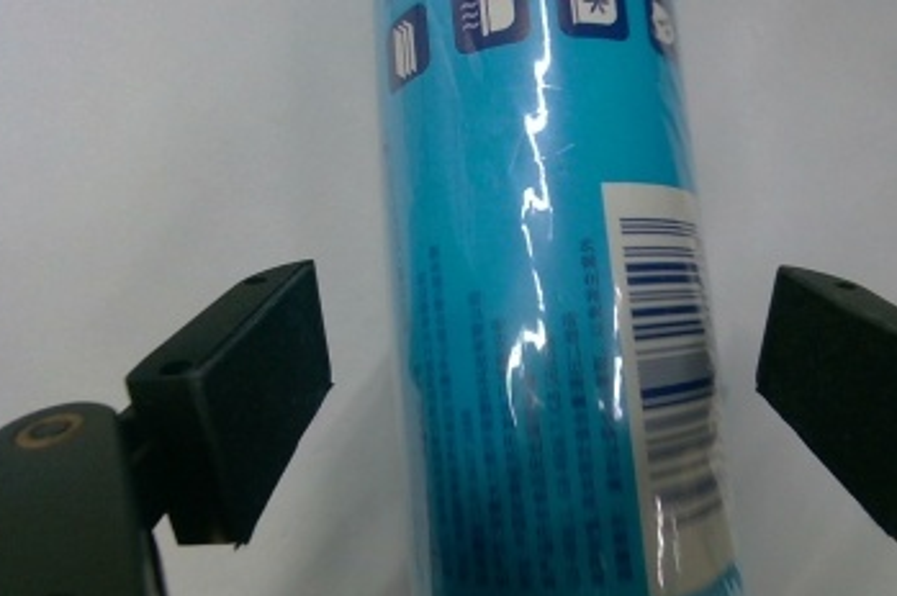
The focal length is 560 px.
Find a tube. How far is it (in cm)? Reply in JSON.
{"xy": [553, 309], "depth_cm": 8.0}
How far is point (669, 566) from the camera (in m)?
0.079
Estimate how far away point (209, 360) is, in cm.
6.7
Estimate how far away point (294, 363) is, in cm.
8.9
